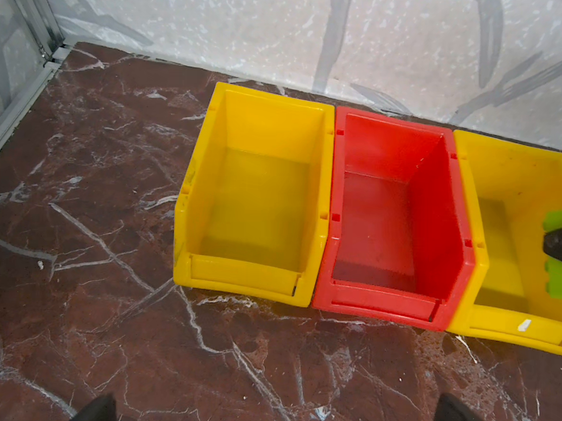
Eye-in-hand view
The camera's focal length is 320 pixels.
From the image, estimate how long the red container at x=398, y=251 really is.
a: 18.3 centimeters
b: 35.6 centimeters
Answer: a
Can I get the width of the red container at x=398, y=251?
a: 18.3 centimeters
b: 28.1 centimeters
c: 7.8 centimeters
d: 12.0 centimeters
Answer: d
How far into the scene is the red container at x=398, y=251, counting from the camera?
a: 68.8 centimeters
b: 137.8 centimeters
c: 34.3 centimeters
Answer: c
